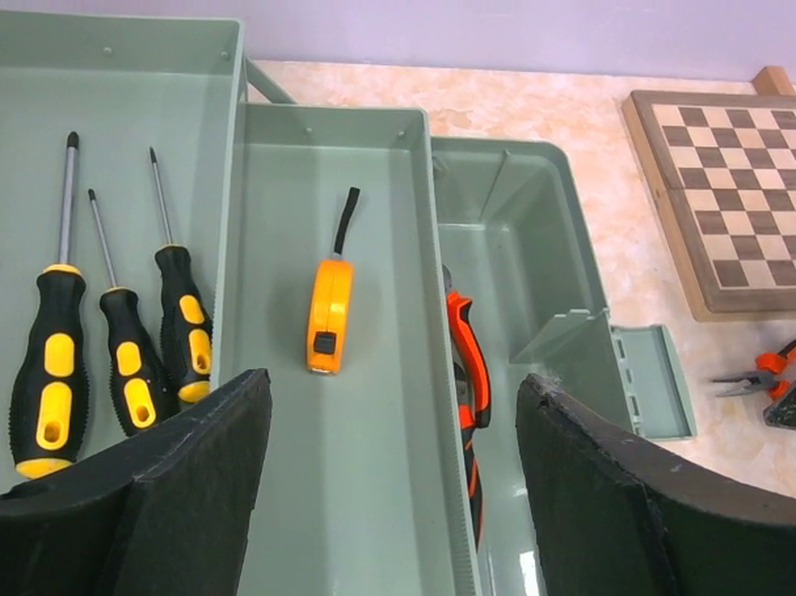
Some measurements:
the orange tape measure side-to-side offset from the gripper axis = 3.3 centimeters to the left
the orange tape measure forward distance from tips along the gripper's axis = 12.3 centimeters
